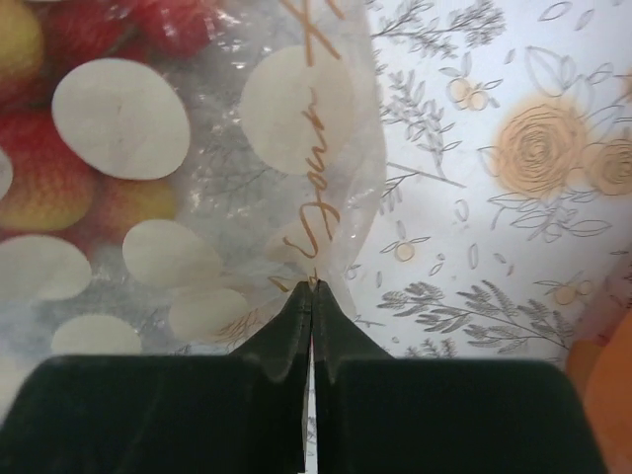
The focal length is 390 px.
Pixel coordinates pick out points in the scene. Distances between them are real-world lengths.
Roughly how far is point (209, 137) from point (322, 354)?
0.417 ft

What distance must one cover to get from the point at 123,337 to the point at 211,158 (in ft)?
0.340

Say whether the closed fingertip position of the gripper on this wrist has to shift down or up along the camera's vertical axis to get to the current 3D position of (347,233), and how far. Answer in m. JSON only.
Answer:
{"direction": "up", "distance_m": 0.023}

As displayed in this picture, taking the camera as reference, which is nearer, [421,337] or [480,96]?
[480,96]

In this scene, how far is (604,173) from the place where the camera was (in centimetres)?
18.2

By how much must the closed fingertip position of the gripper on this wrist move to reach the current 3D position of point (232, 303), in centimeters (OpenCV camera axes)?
(-4.2, 1.3, 5.0)

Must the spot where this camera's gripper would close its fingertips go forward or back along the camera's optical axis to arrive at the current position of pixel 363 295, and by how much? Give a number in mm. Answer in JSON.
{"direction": "forward", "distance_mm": 47}

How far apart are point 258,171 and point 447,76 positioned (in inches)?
3.70

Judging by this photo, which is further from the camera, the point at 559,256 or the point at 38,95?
the point at 559,256

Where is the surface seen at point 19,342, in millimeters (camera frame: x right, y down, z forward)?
(-149, 50, 192)

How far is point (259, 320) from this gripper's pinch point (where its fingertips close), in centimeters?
6.3

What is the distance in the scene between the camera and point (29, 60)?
0.511 ft

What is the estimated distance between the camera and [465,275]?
7.67 inches

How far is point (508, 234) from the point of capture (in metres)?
0.189

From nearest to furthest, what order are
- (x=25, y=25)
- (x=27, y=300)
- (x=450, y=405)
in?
(x=450, y=405), (x=25, y=25), (x=27, y=300)

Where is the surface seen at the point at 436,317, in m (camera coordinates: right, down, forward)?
(0.063, 0.040, 0.201)

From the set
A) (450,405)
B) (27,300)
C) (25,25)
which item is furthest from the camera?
(27,300)

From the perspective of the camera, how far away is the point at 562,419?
0.031 meters

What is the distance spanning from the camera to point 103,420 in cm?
3.1

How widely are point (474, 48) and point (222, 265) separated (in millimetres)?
152

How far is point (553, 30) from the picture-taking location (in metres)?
0.164

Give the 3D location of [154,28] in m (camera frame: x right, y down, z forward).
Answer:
(-0.066, -0.087, 0.157)

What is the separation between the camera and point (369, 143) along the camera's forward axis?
0.575 feet

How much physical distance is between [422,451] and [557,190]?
192 millimetres

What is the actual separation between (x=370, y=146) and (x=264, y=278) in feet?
0.274

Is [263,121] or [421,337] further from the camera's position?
[421,337]

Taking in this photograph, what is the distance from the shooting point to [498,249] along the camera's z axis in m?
0.192
